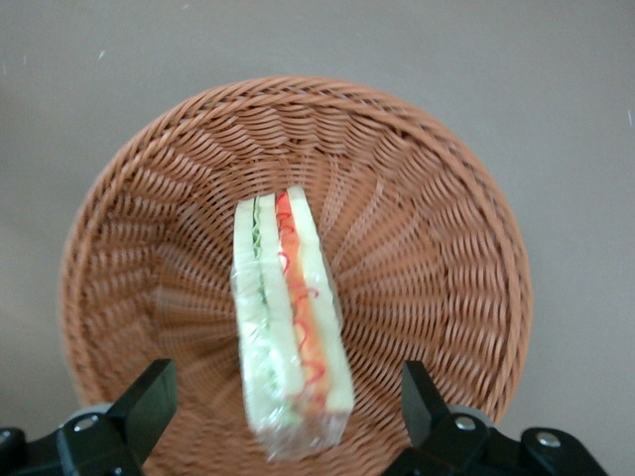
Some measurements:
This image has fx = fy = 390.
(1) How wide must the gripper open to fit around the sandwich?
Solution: Just about 0.054 metres.
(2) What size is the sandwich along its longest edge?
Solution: It's 0.155 metres long.
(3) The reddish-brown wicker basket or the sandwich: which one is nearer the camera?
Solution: the sandwich
